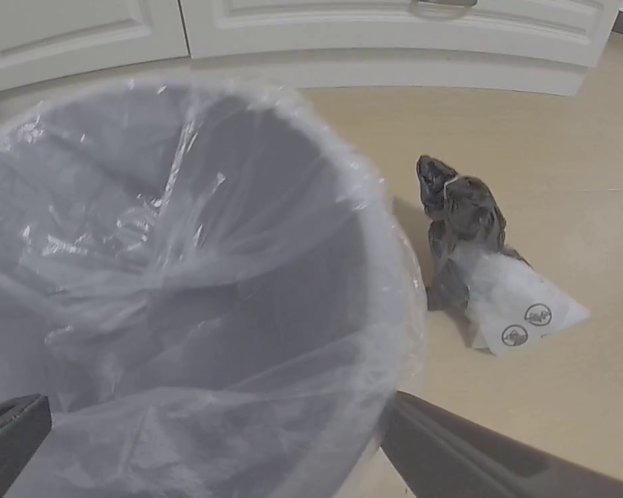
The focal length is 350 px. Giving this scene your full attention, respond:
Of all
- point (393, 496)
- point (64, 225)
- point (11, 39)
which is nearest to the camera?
point (64, 225)

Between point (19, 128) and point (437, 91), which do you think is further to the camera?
point (437, 91)

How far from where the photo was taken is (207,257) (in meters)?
0.18

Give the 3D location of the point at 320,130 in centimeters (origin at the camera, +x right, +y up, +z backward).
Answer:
(0.5, 4.9, -14.5)

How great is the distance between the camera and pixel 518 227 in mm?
449

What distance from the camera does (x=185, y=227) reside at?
0.18 meters

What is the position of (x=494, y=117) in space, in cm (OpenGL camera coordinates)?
(33.0, 21.8, -58.4)

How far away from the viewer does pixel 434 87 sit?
618 mm

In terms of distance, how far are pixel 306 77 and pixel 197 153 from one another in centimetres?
46.6

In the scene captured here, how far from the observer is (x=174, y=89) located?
0.16 m

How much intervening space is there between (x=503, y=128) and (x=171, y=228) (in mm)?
597

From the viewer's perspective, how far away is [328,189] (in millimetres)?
139

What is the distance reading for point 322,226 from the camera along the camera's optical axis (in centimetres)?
14.2

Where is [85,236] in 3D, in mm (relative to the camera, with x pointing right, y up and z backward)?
(-130, 6, -174)

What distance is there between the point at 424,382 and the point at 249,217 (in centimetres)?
25.5

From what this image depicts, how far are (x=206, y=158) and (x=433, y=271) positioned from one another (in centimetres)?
30.1

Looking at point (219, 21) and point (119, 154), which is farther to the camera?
point (219, 21)

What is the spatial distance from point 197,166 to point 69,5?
1.505 ft

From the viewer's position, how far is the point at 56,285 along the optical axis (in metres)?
0.16

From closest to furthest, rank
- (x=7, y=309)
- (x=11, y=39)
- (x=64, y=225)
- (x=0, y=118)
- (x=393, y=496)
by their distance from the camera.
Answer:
(x=7, y=309) → (x=64, y=225) → (x=393, y=496) → (x=11, y=39) → (x=0, y=118)

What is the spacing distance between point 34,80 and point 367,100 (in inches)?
23.07

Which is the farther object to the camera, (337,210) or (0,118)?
(0,118)

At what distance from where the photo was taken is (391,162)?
0.49 metres
